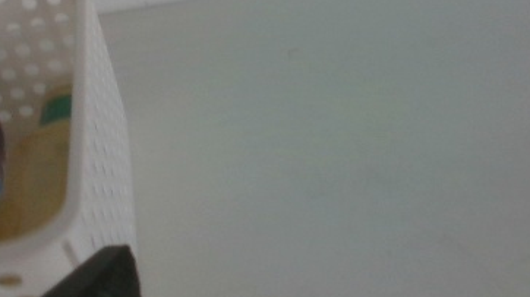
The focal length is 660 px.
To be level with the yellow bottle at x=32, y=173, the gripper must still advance 25.7 cm.
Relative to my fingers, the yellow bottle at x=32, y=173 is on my left.
